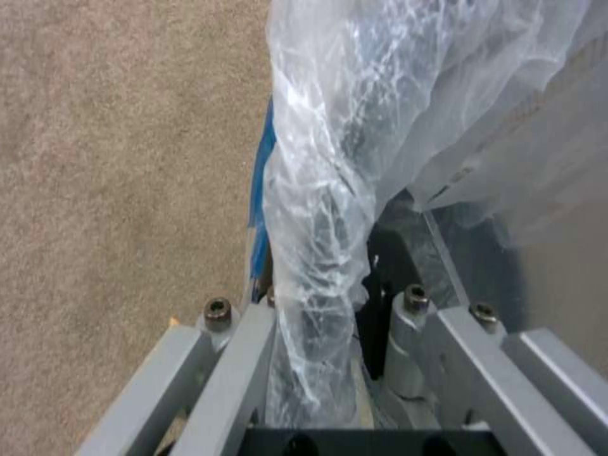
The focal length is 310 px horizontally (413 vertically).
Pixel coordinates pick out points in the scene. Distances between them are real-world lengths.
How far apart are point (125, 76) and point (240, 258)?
0.648 ft

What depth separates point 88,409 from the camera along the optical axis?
0.309 meters

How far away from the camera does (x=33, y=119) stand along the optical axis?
326mm

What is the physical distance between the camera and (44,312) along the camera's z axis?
0.313 m

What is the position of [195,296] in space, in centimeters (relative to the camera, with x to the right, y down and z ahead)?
(-10.8, 5.0, 31.3)

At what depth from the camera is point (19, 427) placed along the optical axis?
305mm

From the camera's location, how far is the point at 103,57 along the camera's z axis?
33.5 cm

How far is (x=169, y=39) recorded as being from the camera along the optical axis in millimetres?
340

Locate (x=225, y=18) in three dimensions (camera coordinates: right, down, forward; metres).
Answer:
(-0.086, -0.180, 0.344)

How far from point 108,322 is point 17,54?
9.47 inches

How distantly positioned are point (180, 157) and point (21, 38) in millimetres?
201

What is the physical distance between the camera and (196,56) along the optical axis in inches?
13.38

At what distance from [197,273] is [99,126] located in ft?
0.534

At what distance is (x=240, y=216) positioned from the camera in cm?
32.5

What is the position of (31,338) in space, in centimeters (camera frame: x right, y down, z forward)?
(-27.5, 8.2, 31.1)

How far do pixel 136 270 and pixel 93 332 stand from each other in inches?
2.56

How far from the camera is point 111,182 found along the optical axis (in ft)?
1.067

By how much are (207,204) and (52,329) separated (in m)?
0.184
